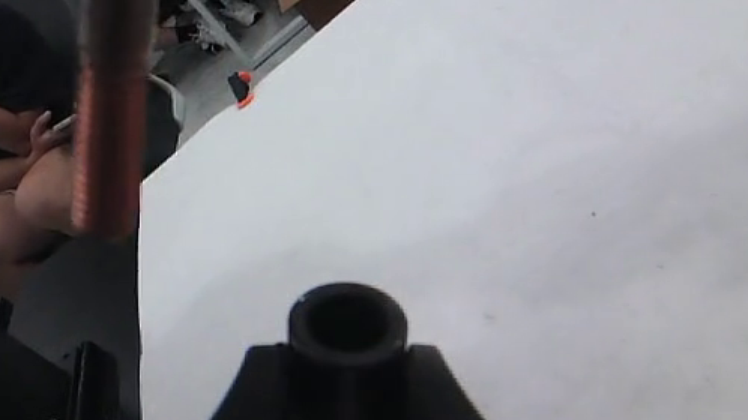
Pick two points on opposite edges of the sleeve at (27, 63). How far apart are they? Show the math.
Physical size ≈ 20.6 cm
Opposite edges: (27, 18), (27, 110)
Size in the image = 110 − 18 = 92 px
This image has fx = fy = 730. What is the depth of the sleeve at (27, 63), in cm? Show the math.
Distance = focal length × physical size / size in the image = 730 × 20.6 / 92 = 163.5 cm
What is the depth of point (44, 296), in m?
0.671
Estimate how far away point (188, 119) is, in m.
2.090
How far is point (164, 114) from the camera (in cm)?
194.9
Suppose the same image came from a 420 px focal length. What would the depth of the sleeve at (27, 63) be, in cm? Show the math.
Distance = focal length × physical size / size in the image = 420 × 20.6 / 92 = 94.0 cm
